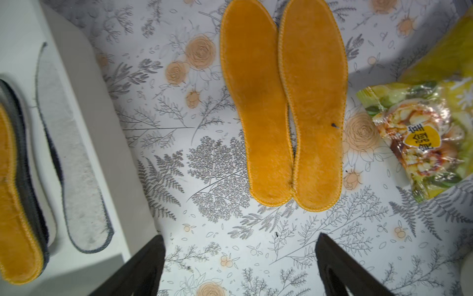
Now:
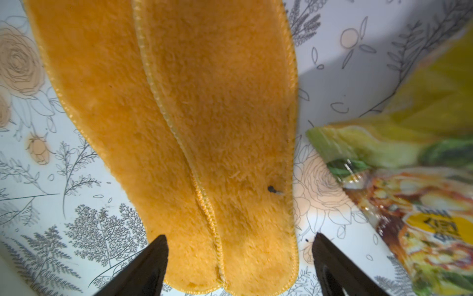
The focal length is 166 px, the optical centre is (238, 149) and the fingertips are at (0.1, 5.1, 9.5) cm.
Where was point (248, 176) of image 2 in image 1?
[321, 117]
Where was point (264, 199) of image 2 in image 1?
[328, 131]
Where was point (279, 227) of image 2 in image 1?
[335, 151]
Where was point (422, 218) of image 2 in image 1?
[412, 136]
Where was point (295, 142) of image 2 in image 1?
[343, 108]
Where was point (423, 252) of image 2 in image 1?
[415, 165]
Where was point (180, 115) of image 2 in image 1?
[292, 82]
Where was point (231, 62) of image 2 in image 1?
[317, 62]
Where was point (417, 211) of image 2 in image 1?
[409, 131]
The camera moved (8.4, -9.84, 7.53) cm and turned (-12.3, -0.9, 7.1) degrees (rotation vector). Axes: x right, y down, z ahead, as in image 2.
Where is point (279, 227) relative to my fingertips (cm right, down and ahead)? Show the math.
In image 1: (335, 151)
Lens distortion: small
Without the rotation = (335, 151) rotated by (12.3, 0.9, -7.1) degrees = (339, 102)
Parallax in y = 102 - 227 = -125 px
Pixels from centre = 102 - 149 = -47 px
Depth = (focal length * move down - pixels from centre * move ahead) / parallax = (166 * (-9.84) - (-47) * 7.53) / (-125) = (-1633.44 - (-353.91)) / (-125) = -1279.53 / (-125) = 10.2 cm
Right of the camera ~ 2.5 cm
Down from the camera ~ 4.5 cm
Offset = (right, down, depth) - fingertips = (2.5, 4.5, 10.2) - (0.1, 5.1, 9.5) = (2.4, -0.6, 0.7) cm
Between the fingers? maybe
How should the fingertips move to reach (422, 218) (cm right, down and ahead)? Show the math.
In image 1: (412, 136)
Lens distortion: small
Without the rotation = (412, 136) rotated by (12.3, 0.9, -7.1) degrees = (422, 75)
Parallax in y = 75 - 218 = -143 px
Pixels from centre = 75 - 149 = -74 px
Depth = (focal length * move down - pixels from centre * move ahead) / parallax = (166 * (-9.84) - (-74) * 7.53) / (-143) = (-1633.44 - (-557.22)) / (-143) = -1076.22 / (-143) = 7.5 cm
Right of the camera ~ 8.3 cm
Down from the camera ~ 2.9 cm
Offset = (right, down, depth) - fingertips = (8.3, 2.9, 7.5) - (0.1, 5.1, 9.5) = (8.2, -2.2, -2.0) cm
Between the fingers? no
